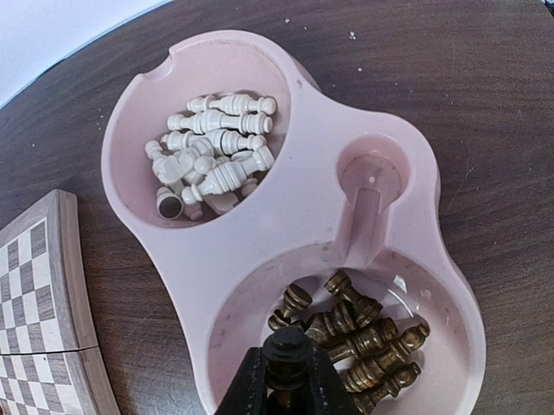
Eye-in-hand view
Q: How far does the spot at (122, 162) lie from the point of view of this shot in centimeters? A rough figure will do. Write numbers in words.
A: Seventeen centimetres
Q: How far is the spot at (60, 377) from the spot at (267, 275) in centimeters? A rough figure will do. Write numbers in words.
A: Twenty-two centimetres
Q: Measure the spot at (527, 154) to the spot at (520, 86), straight line. Report lengths in centimeters. A rough figure will do. Write numbers in words.
A: Six centimetres
Q: Checking: how far is the spot at (368, 208) from my camera right now in centimeters? A rough figure will do. Write numbers in words.
A: Thirteen centimetres
Q: What depth does the camera see the spot at (527, 154) at in centimeters? A rough figure will do. Write numbers in words.
A: Fifteen centimetres
Q: distance camera the spot at (520, 86)
Report lengths in centimeters. A rough figure will do. Write numbers in words.
A: Sixteen centimetres
